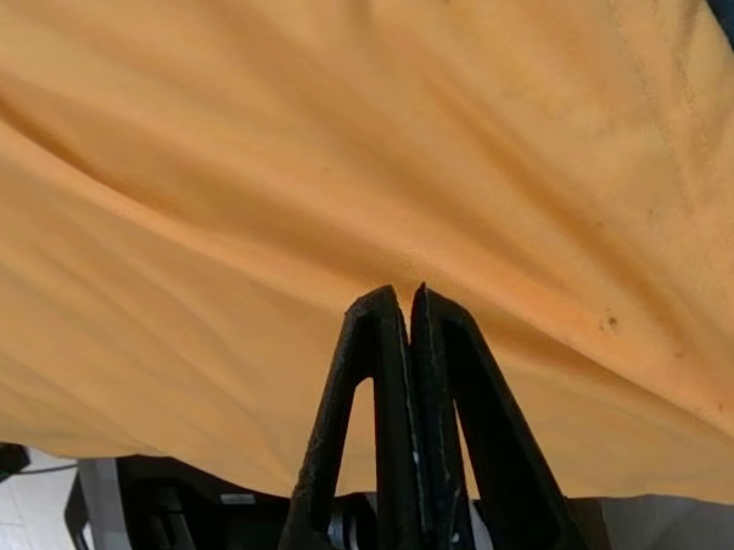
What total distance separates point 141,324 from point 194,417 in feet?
0.15

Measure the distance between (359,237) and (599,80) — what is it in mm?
74

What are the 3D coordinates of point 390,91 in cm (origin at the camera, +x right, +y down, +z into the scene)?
(0.6, -4.5, 19.8)

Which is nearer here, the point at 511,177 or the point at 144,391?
the point at 511,177

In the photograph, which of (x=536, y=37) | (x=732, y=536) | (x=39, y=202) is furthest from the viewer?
(x=732, y=536)

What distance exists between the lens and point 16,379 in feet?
1.06

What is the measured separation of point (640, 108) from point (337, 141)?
7.5 cm

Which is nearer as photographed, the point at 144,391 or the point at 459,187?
the point at 459,187

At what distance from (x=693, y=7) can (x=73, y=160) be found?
17.7 centimetres

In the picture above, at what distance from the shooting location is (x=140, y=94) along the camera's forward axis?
0.737ft

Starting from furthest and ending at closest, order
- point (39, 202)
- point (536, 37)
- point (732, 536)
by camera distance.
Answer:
point (732, 536) → point (39, 202) → point (536, 37)

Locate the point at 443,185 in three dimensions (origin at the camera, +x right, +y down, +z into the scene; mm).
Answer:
(20, -23, 210)

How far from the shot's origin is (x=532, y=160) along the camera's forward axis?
19.8 centimetres

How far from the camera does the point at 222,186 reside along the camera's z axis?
0.23m

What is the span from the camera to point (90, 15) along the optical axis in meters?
0.22

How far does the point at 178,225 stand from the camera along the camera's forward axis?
23.5cm

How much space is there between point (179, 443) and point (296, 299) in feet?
0.38

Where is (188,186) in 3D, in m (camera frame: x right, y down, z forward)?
(-0.053, -0.026, 0.233)

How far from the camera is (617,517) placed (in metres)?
0.80

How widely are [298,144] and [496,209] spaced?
55 millimetres

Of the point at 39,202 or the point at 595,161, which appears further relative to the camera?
the point at 39,202

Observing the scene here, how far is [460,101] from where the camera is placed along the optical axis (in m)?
0.20

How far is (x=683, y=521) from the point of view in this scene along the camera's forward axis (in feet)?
2.53
